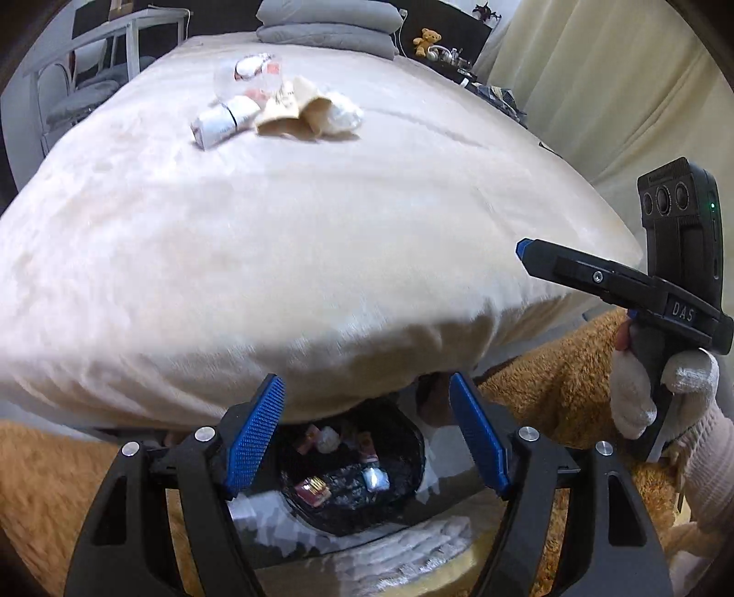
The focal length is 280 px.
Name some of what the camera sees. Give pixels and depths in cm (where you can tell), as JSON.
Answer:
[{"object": "brown paper bag", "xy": [289, 115], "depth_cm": 22.9}, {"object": "brown shaggy rug", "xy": [550, 380]}, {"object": "crumpled white tissue", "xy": [341, 112], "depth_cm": 24.8}, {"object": "black-lined trash bin", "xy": [358, 477], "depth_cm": 49.7}, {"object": "white printed carton", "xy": [225, 122], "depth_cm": 20.6}, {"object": "clear plastic cup", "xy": [243, 78]}]

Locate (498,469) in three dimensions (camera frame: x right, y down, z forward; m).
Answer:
(0.036, 0.045, 0.063)

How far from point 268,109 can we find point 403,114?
240 mm

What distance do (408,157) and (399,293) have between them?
0.195 metres

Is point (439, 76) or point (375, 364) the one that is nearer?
point (375, 364)

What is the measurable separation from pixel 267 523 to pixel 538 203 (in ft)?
2.474

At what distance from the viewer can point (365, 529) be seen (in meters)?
0.344

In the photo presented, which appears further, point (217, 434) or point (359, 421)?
point (359, 421)

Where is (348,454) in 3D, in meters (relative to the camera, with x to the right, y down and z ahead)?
(-0.040, 0.299, 0.518)

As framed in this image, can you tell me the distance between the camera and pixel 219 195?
180mm

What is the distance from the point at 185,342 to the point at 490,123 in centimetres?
81.9

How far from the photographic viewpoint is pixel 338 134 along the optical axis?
28.5 centimetres

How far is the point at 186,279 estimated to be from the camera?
0.468 feet

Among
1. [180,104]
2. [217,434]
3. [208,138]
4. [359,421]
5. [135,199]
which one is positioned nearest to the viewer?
[217,434]

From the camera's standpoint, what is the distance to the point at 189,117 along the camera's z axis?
0.757ft

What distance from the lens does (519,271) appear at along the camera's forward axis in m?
0.269

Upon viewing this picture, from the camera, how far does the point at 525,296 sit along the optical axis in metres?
0.270

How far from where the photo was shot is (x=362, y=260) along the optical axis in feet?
0.642
